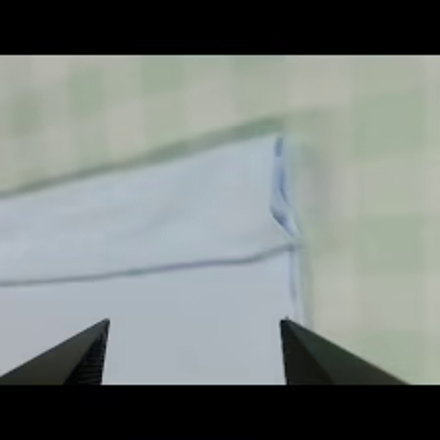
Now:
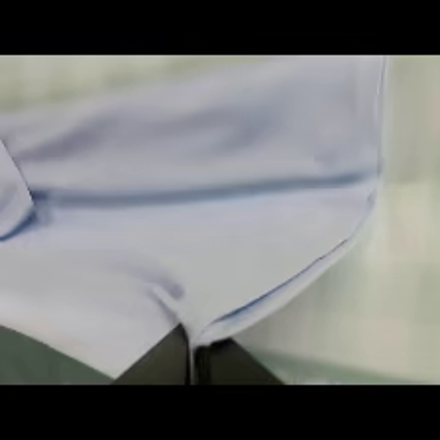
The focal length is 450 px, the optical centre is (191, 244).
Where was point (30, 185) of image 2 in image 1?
out of view
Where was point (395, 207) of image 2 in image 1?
[335, 285]
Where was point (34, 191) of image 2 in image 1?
out of view
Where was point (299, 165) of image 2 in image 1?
[219, 245]
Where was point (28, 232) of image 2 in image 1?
out of view
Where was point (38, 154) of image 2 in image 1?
out of view
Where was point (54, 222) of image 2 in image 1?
out of view
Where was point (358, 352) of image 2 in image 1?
out of view
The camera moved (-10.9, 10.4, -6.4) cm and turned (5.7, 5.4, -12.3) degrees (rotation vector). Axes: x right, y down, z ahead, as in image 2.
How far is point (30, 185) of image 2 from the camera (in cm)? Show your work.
Same point in image 1: out of view, so can't triangulate
Depth ≈ 50.2 cm
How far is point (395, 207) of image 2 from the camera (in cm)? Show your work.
Same point in image 1: (335, 285)
Lens distortion: small
Without the rotation = (335, 285) rotated by (-5.7, -5.4, 12.3) degrees = (275, 354)
Shift in y = 354 − 207 = 147 px
Pixels from centre = 354 − 244 = 110 px
Depth = (focal length × move down − pixels from centre × move ahead) / shift = (450 × 10.4 − 110 × (-6.4)) / 147 = (4680 − (-704)) / 147 = 5384 / 147 = 36.6 cm
